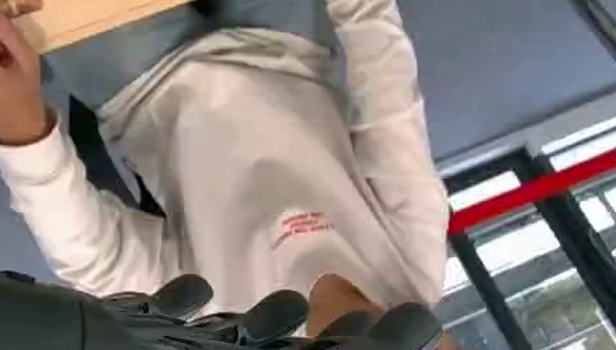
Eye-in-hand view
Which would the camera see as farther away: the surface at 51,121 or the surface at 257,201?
the surface at 257,201

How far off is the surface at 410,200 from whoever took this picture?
~98.0 centimetres

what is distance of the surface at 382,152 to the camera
~96.6 centimetres

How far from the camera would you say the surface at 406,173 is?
~97.1 centimetres

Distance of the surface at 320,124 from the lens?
~100.0 centimetres

